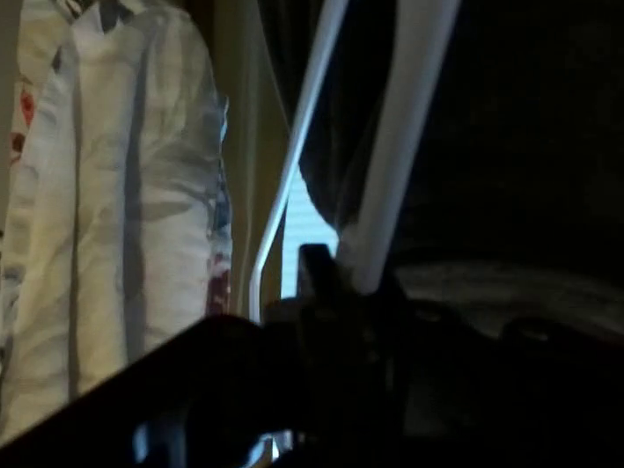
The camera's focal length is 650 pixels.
How far is it from the floral cloth seen at (129, 191) over to the spot at (156, 186)? Give it in m. Answer: 0.012 m
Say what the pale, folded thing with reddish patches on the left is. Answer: It is a piece of fabric with a printed pattern, hanging in folds.
What depth would a depth sensor at the camera report for the spot at (430, 419)? Give it in m. Answer: 0.113 m
For this image, is the camera closer to the spot at (212, 28) or not, when compared with the floral cloth seen at (129, 191)? Answer: no
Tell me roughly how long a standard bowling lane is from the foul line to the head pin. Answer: It is about 18.3 metres, or 60 feet, from the foul line to the head pin.
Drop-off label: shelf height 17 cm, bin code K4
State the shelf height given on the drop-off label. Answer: The shelf height on the label is 17 cm.
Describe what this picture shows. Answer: A dim, blurry close-up shows pale patterned fabric hanging on the left, two slanted light-coloured rods in the middle, and dark shapes across the right and bottom.
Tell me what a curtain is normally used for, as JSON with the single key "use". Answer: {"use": "covering a window to block light and give privacy"}
